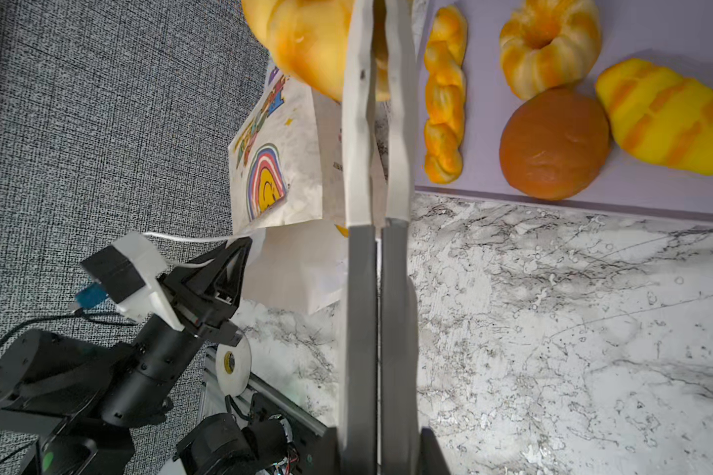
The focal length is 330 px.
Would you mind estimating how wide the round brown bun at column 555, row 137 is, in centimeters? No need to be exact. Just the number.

9

